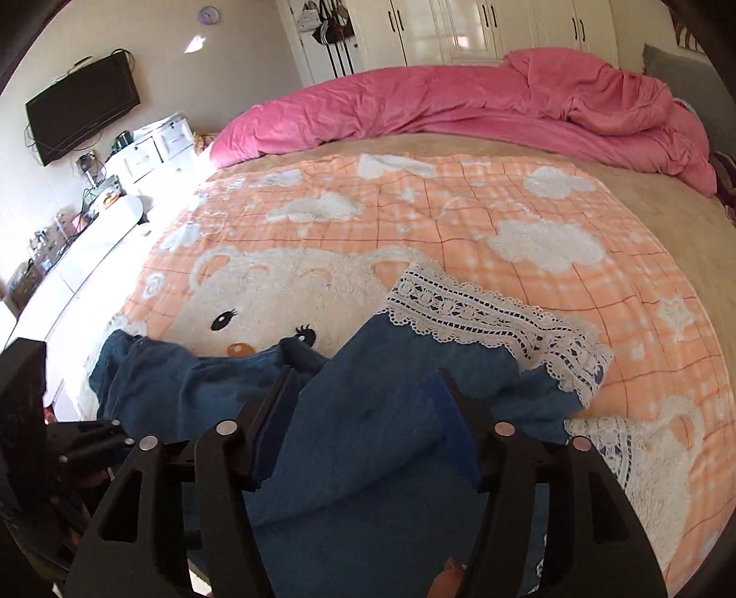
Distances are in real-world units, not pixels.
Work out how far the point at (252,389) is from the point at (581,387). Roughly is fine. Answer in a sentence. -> The direct distance between the point at (252,389) and the point at (581,387) works out to 24 centimetres.
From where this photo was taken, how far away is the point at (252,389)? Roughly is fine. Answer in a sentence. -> From the lens, the point at (252,389) is about 20 centimetres away.
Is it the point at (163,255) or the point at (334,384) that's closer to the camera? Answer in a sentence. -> Between the point at (163,255) and the point at (334,384), the one more in the foreground is the point at (334,384).
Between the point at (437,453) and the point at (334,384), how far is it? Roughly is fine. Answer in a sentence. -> The straight-line distance between the point at (334,384) and the point at (437,453) is 8 centimetres.
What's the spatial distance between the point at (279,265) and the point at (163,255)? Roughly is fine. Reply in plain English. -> Straight-line distance, the point at (279,265) to the point at (163,255): 33 centimetres.
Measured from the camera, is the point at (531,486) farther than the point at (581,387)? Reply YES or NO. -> NO
